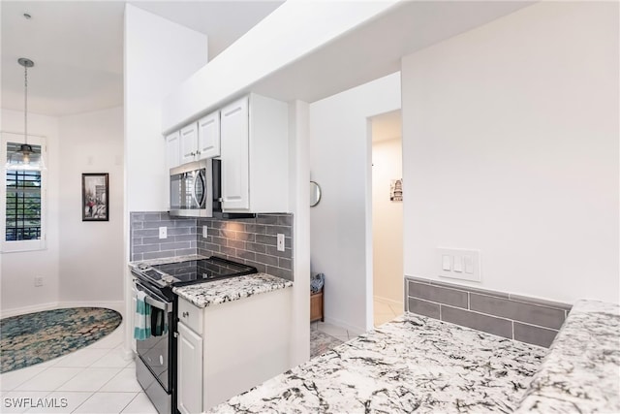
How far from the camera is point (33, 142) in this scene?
443cm

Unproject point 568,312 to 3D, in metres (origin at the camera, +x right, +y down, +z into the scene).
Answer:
(0.84, 0.34, 1.02)

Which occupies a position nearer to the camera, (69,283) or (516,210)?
(516,210)

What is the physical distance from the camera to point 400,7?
1.06m

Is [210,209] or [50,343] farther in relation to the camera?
[50,343]

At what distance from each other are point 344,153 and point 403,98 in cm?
206

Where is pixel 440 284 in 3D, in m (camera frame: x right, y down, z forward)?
(0.55, 0.33, 1.32)

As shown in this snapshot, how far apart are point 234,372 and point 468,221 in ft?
4.92

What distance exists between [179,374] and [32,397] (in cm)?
139

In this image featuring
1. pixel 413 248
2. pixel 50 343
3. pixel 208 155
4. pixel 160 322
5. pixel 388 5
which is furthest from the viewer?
pixel 50 343

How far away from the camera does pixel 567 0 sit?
3.39 ft

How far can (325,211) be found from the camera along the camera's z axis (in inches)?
147

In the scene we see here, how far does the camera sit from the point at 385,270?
14.9 ft

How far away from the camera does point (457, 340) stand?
3.70 ft

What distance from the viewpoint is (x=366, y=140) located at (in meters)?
3.29

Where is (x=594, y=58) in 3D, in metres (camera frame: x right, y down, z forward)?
(0.89, -0.46, 0.98)

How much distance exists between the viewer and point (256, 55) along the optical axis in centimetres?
174

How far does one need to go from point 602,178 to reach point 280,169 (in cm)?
162

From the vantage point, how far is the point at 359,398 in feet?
2.65

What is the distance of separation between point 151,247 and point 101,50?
83.7 inches

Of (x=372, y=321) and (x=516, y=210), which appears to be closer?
(x=516, y=210)

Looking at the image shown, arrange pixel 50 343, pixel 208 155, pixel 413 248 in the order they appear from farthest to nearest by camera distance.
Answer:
1. pixel 50 343
2. pixel 208 155
3. pixel 413 248

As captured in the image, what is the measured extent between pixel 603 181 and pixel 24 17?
4025mm
